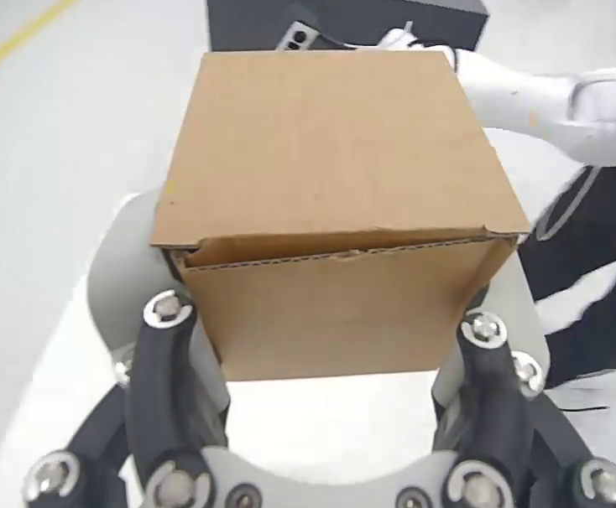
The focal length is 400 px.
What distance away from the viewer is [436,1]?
0.97m

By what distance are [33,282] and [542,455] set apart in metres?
1.69

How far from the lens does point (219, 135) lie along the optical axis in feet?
0.34

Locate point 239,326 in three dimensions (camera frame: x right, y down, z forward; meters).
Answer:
(-0.018, 0.019, 0.111)

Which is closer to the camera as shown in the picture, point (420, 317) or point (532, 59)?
point (420, 317)

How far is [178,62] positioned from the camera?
2.43 metres

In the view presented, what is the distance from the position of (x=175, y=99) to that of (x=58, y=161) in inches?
27.77

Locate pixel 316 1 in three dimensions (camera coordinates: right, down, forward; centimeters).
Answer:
(2.1, -65.0, 98.1)

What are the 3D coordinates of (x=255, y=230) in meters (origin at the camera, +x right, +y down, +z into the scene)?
(-0.011, -0.005, 0.084)

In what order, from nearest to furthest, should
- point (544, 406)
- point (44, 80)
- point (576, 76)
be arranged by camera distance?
point (544, 406) → point (576, 76) → point (44, 80)

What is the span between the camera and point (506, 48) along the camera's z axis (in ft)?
10.02

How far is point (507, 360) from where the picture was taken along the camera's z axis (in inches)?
3.25

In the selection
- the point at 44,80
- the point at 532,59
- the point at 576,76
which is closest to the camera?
the point at 576,76

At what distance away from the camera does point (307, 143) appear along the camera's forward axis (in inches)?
3.97

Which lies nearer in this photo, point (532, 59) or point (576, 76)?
point (576, 76)

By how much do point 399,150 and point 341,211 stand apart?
0.03 meters

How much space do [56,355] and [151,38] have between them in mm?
2647

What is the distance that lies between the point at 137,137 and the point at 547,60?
122.52 inches

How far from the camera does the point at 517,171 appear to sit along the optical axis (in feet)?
6.65

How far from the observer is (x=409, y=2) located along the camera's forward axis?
0.96 meters

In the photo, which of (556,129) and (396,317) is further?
(556,129)

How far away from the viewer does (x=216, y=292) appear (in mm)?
96

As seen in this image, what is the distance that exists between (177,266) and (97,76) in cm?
265.6
